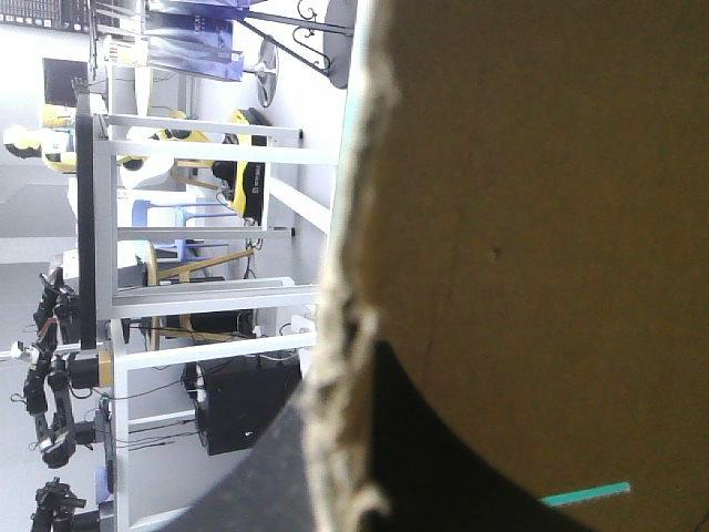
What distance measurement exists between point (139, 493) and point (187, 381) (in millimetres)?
738

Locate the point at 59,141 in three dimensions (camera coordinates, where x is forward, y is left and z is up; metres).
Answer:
(1.807, 0.951, 0.319)

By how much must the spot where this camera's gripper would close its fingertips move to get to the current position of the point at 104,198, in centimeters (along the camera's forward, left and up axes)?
(171.6, 81.9, 16.4)

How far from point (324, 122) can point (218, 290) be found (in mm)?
1057

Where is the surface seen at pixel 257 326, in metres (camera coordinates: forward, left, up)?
(3.605, 0.611, -0.578)

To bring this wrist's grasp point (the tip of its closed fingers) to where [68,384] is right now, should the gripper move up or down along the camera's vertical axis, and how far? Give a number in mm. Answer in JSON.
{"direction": "down", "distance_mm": 472}

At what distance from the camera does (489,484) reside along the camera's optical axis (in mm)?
67

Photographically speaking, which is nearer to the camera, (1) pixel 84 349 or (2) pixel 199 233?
(1) pixel 84 349

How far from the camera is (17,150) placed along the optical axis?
120.40 inches

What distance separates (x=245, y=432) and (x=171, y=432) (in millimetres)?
622

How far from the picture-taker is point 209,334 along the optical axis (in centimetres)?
349.1

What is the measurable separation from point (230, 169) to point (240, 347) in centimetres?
180.7

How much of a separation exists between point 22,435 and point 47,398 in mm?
1478

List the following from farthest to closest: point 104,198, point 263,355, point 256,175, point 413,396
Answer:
point 256,175 > point 263,355 > point 104,198 > point 413,396

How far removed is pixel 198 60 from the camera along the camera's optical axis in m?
2.217

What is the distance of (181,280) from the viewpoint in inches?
139.24

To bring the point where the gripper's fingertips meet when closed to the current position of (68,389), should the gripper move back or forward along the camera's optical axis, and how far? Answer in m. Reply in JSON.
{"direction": "forward", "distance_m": 1.810}

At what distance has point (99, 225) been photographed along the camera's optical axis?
1843 mm

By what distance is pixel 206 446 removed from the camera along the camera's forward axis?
2.297m

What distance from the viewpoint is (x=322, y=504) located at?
0.064 metres

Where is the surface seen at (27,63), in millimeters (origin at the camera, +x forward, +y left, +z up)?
(4489, 2620, 1420)

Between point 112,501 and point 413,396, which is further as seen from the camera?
point 112,501

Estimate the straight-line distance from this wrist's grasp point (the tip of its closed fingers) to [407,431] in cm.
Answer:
4.0

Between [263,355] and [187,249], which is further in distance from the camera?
[187,249]

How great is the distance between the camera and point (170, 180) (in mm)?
4854

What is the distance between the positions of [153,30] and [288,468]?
7.785ft

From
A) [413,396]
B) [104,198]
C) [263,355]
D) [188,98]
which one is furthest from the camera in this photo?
[188,98]
